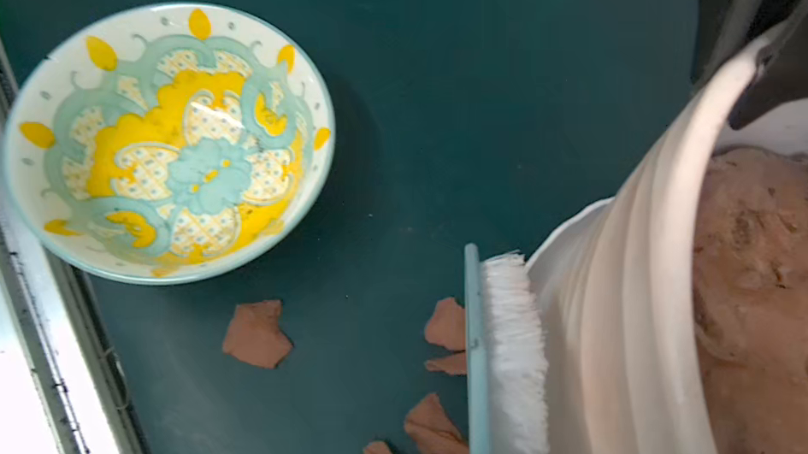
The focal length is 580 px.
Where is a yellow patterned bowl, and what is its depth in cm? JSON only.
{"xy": [172, 118], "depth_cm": 29.5}
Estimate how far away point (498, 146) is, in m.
0.334
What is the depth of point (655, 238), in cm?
12.7
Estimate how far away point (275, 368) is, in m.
0.268
